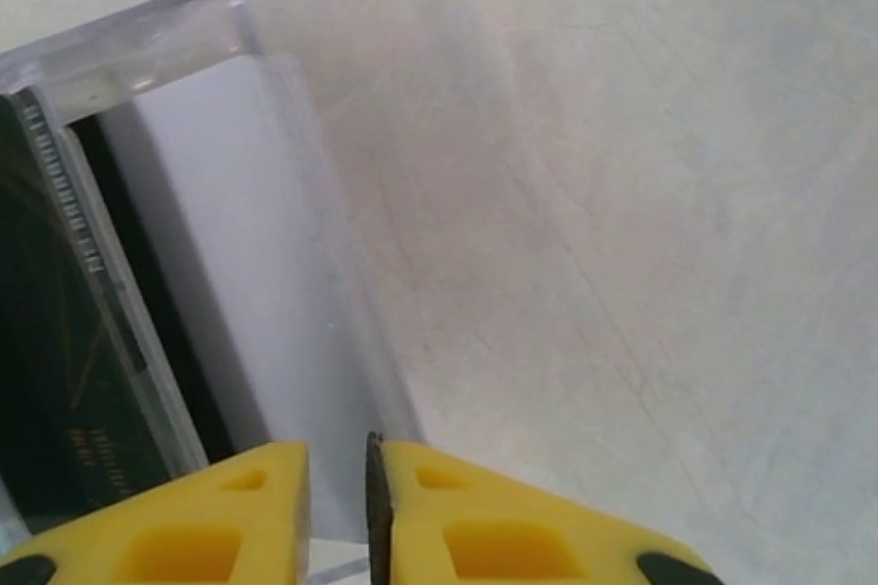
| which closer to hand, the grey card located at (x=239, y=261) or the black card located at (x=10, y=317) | The grey card. |
